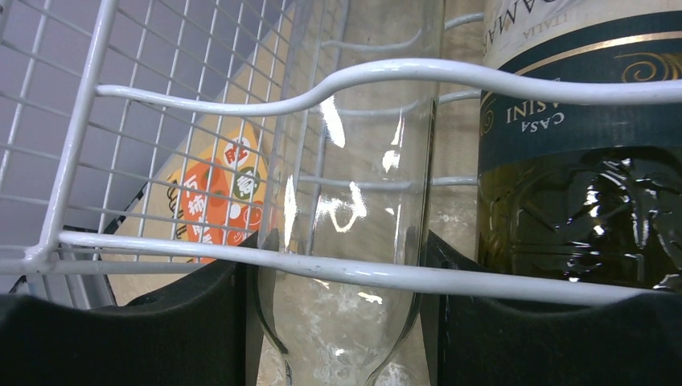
Operator: How far do the fingertips need to slide left or right to match up with the dark label near <626, 50>? Roughly is fine.
Robot: 69 millimeters to the right.
Operator: What is the distance that the fingertips are from the dark wine bottle? Roughly is fine.
Robot: 91 millimeters.
